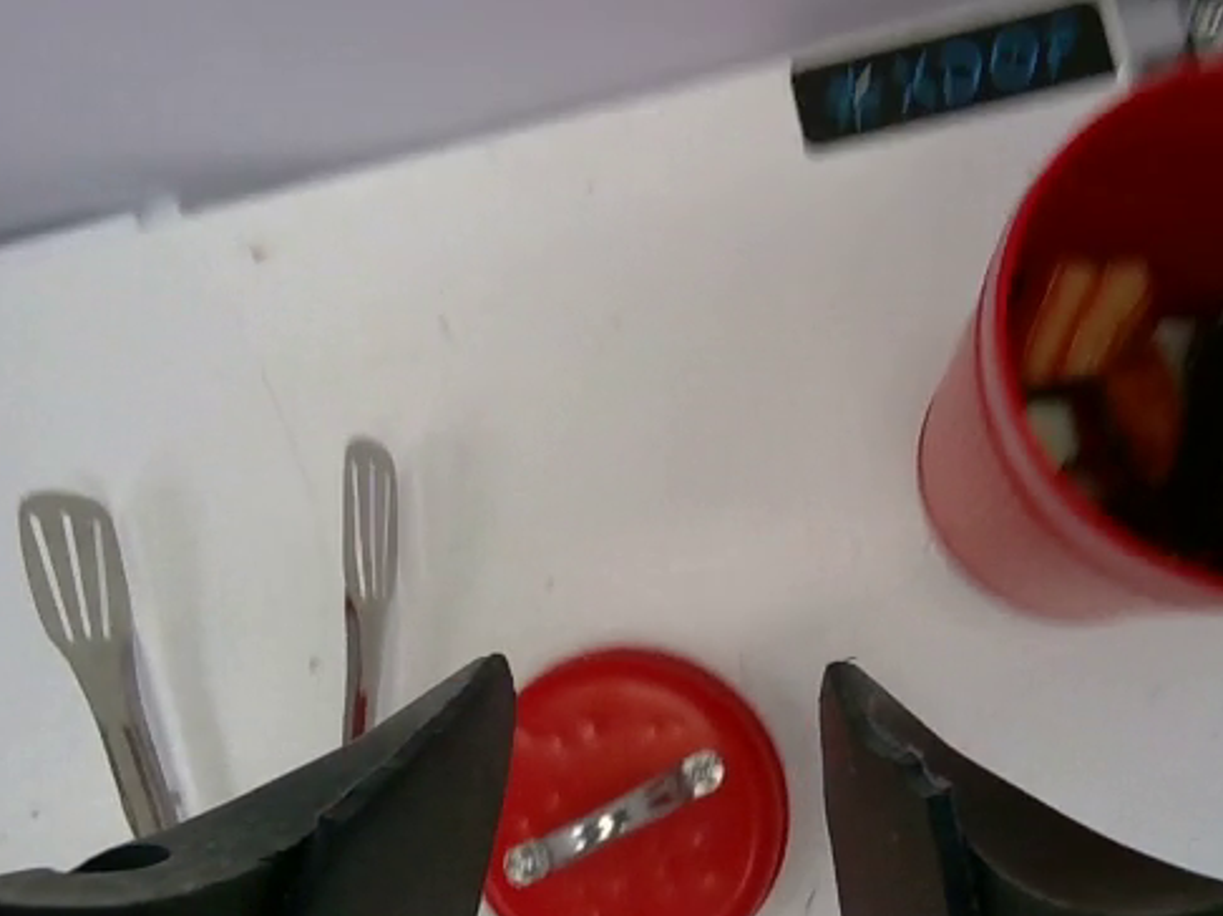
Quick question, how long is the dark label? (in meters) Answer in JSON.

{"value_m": 0.111}

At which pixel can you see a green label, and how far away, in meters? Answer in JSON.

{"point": null, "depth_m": null}

